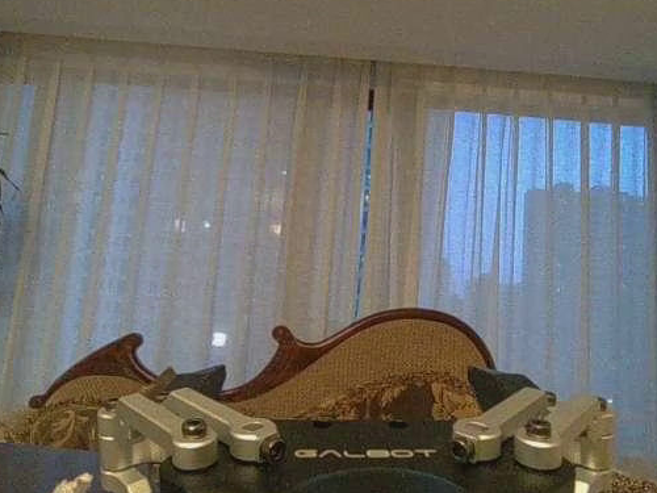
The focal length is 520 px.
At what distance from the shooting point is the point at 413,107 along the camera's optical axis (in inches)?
107.90

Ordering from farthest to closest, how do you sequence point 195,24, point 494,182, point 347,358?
point 494,182 > point 195,24 > point 347,358

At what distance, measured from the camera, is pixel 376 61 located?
9.104 ft

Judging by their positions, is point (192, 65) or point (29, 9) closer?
point (29, 9)

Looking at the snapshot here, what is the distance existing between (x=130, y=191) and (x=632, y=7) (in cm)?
234.4

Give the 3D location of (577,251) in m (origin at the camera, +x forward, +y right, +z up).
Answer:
(2.606, 1.261, -0.027)

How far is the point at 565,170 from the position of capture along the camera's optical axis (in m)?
2.679

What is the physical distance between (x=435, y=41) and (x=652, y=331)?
1.740 meters

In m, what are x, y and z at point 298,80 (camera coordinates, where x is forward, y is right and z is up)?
(2.729, -0.156, 0.875)

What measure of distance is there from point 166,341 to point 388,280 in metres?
1.154

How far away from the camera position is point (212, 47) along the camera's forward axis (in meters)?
2.755

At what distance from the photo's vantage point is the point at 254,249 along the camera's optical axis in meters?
2.615

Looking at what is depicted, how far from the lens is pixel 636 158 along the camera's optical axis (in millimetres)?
2672

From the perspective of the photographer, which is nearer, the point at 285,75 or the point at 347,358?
the point at 347,358

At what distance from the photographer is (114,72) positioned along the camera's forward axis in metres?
2.729

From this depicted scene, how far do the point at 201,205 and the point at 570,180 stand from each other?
75.22 inches

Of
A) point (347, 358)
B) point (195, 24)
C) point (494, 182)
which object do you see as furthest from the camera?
point (494, 182)

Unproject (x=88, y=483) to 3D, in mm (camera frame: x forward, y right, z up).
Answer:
(467, -223, -220)

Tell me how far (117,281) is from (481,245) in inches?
73.27

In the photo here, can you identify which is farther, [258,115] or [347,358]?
[258,115]

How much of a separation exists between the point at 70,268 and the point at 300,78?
1.545 m

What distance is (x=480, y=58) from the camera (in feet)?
7.888

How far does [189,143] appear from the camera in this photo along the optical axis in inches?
105.67
